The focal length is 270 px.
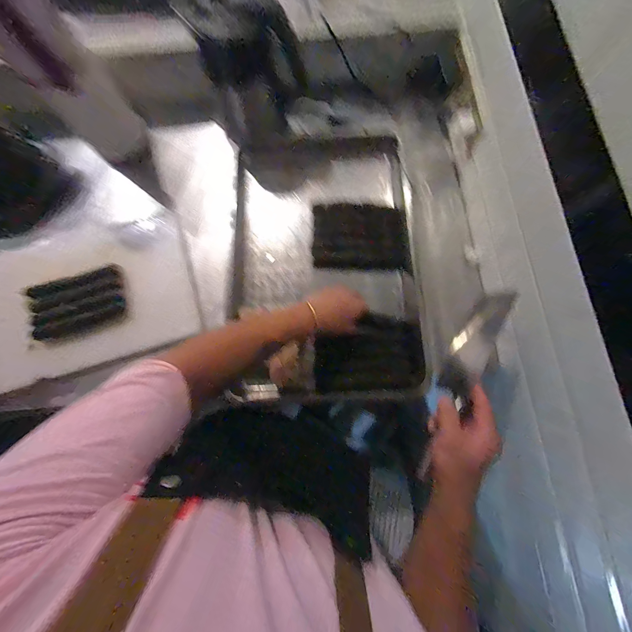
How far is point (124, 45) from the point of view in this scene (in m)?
0.578

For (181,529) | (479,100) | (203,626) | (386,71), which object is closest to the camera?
(203,626)

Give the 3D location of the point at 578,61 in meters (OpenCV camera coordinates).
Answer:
(0.361, -0.351, 0.373)

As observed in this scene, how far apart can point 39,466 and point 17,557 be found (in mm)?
64

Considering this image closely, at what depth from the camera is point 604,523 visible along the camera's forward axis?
30.1 cm

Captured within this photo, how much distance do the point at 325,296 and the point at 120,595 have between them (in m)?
0.506

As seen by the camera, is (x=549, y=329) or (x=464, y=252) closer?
(x=549, y=329)

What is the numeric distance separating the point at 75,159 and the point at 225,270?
0.462 metres

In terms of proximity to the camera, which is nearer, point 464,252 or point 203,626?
point 203,626

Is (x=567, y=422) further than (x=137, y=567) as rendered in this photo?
Yes

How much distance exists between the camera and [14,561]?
14.6 cm

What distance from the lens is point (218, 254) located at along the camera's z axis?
0.622 meters

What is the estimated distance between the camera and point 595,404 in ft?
1.174

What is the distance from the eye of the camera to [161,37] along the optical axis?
1.886 feet

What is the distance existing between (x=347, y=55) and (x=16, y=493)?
874 millimetres

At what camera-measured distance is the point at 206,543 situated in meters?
0.191

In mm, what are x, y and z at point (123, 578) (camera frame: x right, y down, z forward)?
(-112, 152, 157)

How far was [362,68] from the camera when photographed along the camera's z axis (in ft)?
2.080

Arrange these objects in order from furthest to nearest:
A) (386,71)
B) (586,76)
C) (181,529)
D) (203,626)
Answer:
(386,71) > (586,76) > (181,529) > (203,626)

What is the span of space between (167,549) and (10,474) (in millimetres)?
119

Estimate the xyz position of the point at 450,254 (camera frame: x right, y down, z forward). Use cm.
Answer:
(31.6, -14.4, 63.6)

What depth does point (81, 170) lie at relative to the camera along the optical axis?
66.3 centimetres
